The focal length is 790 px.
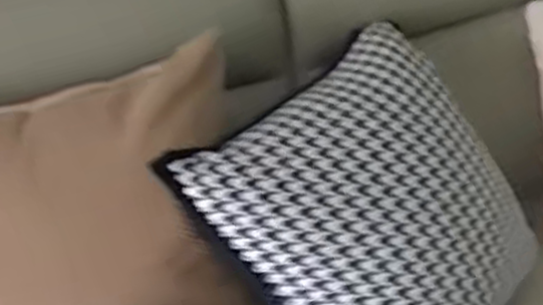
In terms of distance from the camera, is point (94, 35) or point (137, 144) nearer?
point (137, 144)

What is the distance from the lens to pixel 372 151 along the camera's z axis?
1.039 metres

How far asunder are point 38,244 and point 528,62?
798 millimetres

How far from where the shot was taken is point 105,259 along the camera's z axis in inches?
41.33

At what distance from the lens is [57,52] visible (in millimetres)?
1500

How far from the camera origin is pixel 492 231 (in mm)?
1101

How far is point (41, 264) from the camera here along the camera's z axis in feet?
3.439

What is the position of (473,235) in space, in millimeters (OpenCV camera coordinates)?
(276, 113, 1077)

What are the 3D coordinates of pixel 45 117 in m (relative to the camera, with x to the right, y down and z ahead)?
(-0.286, -0.044, 1.017)

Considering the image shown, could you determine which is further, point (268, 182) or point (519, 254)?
point (519, 254)

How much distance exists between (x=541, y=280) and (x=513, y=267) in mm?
130

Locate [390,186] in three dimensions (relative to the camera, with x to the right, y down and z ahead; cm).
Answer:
(15.5, 4.4, 102.4)

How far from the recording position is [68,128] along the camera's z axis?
100.2cm

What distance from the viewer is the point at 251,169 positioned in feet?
3.216

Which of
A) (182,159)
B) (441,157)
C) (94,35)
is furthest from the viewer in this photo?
(94,35)

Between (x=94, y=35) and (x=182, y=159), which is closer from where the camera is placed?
(x=182, y=159)

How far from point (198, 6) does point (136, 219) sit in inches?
22.44

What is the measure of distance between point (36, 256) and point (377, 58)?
0.542 meters

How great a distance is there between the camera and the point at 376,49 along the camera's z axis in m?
1.153

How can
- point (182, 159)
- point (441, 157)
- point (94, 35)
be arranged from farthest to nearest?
1. point (94, 35)
2. point (441, 157)
3. point (182, 159)

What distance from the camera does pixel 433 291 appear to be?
3.369 feet

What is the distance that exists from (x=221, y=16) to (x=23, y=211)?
24.60 inches

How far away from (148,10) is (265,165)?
0.595 metres
